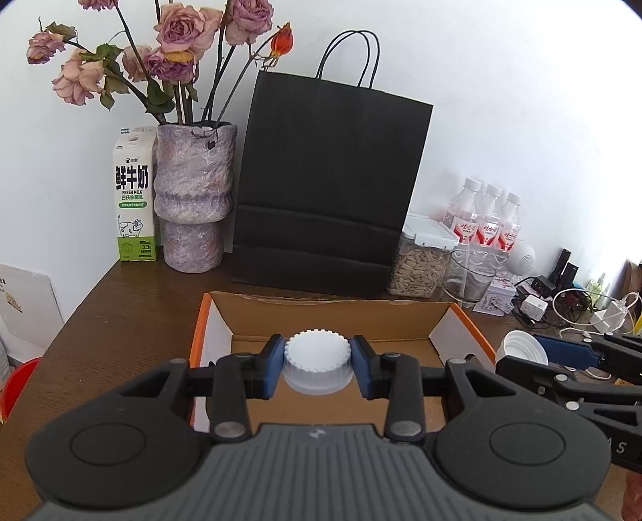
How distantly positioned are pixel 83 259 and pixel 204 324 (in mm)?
550

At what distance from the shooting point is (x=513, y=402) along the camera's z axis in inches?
2.41

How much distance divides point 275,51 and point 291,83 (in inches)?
4.93

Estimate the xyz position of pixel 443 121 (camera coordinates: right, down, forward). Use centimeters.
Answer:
(23.5, -27.9, 48.2)

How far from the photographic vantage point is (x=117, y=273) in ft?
1.425

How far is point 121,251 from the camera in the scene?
0.456m

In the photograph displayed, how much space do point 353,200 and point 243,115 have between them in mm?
239

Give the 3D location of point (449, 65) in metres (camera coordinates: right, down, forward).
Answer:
(0.243, -0.380, 0.426)

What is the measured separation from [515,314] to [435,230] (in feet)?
0.898

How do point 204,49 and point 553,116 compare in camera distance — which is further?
point 553,116

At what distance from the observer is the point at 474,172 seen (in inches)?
20.93

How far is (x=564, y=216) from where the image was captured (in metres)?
0.589

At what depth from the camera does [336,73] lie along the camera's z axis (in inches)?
17.00

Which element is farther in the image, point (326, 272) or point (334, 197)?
point (326, 272)

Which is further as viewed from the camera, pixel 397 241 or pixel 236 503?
pixel 397 241

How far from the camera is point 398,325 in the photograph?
1.325 feet

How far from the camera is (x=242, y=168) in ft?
1.337

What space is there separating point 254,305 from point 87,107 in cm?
54.7

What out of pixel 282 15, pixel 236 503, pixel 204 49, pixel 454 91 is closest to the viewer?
pixel 236 503

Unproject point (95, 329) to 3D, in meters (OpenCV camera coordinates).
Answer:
(-0.304, 0.082, 0.319)

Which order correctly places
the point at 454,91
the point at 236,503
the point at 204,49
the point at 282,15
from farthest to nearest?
1. the point at 454,91
2. the point at 282,15
3. the point at 204,49
4. the point at 236,503

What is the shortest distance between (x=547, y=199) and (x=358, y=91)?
548 millimetres

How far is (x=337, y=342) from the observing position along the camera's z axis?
0.487ft
